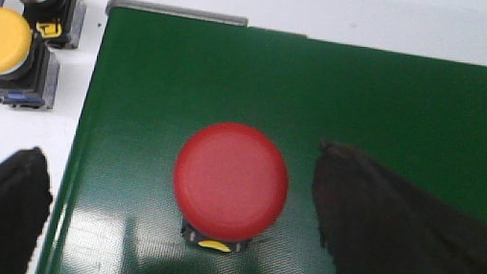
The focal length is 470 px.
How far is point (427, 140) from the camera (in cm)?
23.3
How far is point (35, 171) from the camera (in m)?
0.10
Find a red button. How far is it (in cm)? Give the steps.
Location: (230, 171)
Opposite edges: (231, 123), (231, 240)
Size in the image = 240 - 123 = 117 px
Actual size ≈ 3.8 cm
Distance = focal length × actual size / size in the image = 470 × 3.8 / 117 = 15.3 cm
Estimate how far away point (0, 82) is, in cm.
27.8
